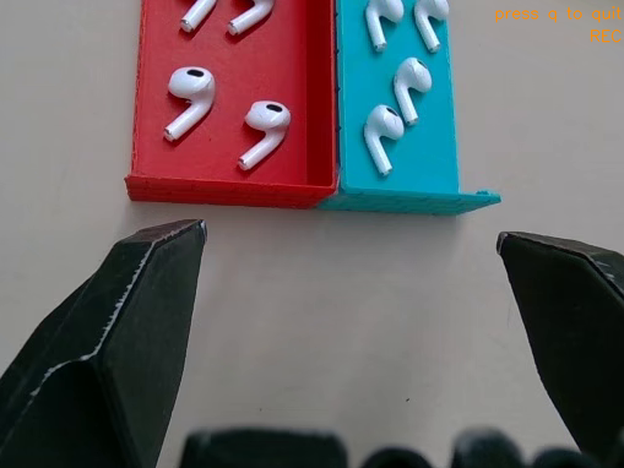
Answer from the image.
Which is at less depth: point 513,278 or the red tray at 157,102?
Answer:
Point 513,278.
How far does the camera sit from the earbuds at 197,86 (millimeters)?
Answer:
183 millimetres.
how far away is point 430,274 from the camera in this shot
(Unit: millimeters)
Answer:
211 millimetres.
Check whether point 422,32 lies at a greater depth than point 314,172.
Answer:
Yes.
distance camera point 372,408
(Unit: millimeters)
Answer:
193 millimetres.
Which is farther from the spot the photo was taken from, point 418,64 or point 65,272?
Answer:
Point 418,64.
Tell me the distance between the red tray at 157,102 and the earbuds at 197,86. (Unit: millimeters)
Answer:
18 millimetres.
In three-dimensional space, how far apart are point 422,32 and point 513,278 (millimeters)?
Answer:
169 millimetres.
